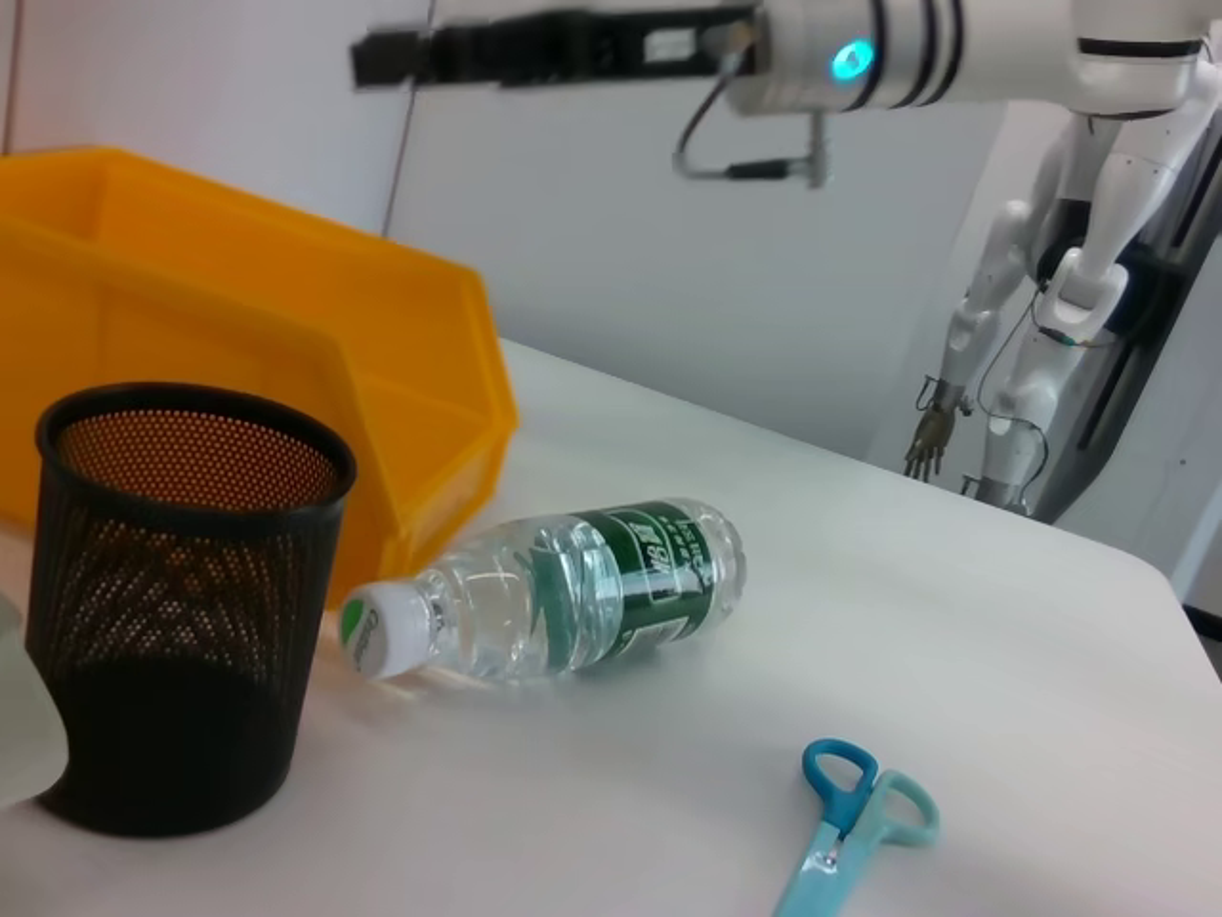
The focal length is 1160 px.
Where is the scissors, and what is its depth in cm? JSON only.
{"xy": [854, 826], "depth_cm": 40.7}
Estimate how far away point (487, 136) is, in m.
0.850
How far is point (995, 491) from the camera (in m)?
1.899
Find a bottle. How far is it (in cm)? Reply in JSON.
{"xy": [548, 593], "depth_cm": 41.8}
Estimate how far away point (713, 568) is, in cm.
47.4
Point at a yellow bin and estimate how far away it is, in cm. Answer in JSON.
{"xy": [146, 272], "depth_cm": 39.0}
